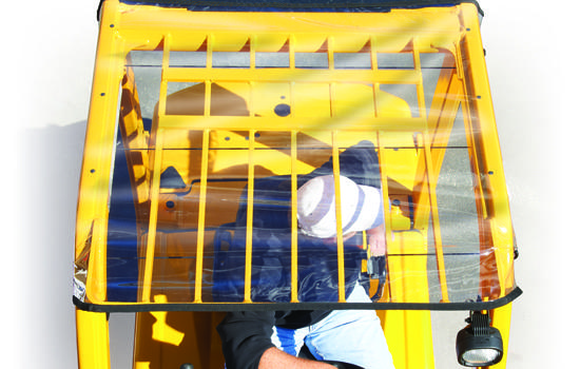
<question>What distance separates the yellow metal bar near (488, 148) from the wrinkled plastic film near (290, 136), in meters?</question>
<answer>The distance is about 0.51 metres.</answer>
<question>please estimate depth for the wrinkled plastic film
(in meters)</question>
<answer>The wrinkled plastic film sits about 2.10 metres away.</answer>
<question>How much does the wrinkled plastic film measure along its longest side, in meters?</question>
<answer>It comes to about 1.06 metres.</answer>
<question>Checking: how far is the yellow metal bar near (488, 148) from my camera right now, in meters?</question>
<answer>Looks like 2.00 metres.</answer>
